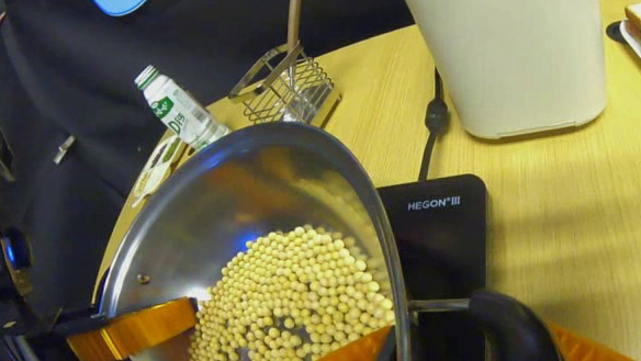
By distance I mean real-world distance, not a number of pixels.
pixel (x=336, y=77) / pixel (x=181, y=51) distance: 52.1 cm.
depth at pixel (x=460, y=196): 19.3 cm.
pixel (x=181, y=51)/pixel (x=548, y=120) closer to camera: Pixel (x=548, y=120).
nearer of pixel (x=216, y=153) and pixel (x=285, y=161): Pixel (x=285, y=161).
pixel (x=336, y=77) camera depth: 51.3 cm.
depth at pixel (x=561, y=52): 16.3 cm.
